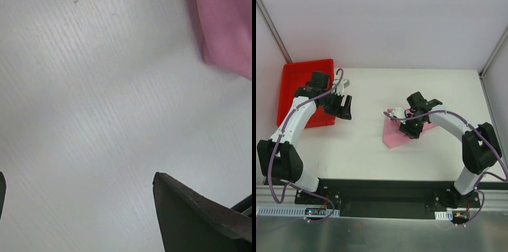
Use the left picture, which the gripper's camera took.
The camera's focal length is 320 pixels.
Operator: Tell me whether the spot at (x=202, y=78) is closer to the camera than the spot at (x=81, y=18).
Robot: No.
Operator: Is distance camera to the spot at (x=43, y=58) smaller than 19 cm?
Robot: No.
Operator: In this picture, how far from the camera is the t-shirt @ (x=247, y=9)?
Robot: 33.0 cm.
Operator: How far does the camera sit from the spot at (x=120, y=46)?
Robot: 30.1 cm.
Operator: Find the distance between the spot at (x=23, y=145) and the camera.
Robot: 28.7 cm.
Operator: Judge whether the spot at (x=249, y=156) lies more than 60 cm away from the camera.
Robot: No.
